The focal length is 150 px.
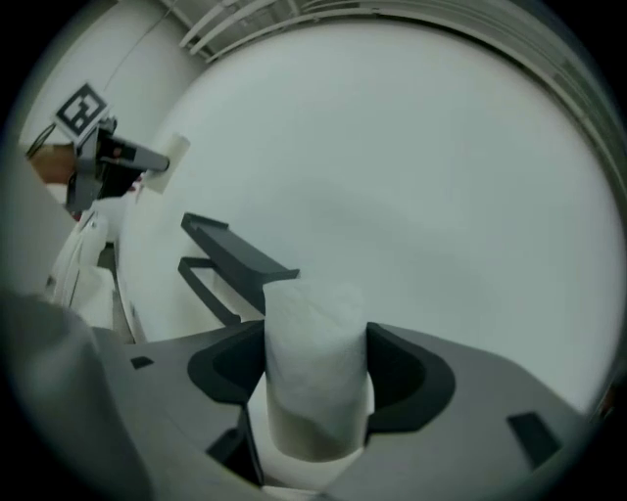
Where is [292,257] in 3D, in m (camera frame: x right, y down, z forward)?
(-0.034, 0.012, 0.220)

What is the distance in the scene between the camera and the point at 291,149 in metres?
0.235

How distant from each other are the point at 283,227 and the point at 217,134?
0.413 m

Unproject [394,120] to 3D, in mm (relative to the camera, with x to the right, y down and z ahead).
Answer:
(131, -213, 180)

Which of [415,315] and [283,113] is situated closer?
[415,315]

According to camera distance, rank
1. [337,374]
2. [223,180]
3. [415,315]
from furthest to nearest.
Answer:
[223,180], [415,315], [337,374]

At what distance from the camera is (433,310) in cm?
15.6

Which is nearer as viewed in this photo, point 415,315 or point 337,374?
point 337,374

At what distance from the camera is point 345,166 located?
0.664 feet

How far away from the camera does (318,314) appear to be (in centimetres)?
7.3

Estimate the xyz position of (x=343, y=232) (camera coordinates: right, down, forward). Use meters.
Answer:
(0.038, -0.024, 0.198)

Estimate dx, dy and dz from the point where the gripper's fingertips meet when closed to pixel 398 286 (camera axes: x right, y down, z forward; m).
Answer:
(0.114, -0.006, 0.066)

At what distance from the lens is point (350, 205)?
197 millimetres

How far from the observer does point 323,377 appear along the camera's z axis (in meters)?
0.064

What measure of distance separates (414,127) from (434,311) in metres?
0.279

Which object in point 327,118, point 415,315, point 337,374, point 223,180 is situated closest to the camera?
point 337,374

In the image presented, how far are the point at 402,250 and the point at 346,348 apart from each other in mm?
149

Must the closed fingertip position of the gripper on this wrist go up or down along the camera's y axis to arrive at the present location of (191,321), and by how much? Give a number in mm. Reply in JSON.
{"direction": "down", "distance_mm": 129}

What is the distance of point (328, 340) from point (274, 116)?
40.7cm

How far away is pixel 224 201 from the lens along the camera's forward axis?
27.9 centimetres

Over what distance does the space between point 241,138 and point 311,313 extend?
16.17 inches

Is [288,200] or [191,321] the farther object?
[191,321]

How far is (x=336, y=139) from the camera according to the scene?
0.687 feet

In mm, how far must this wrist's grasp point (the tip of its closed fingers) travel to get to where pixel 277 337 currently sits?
36

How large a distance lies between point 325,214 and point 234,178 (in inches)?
8.79

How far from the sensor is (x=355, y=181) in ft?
0.645

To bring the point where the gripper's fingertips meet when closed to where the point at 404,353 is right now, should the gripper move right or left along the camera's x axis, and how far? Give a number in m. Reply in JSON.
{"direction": "right", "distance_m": 0.043}
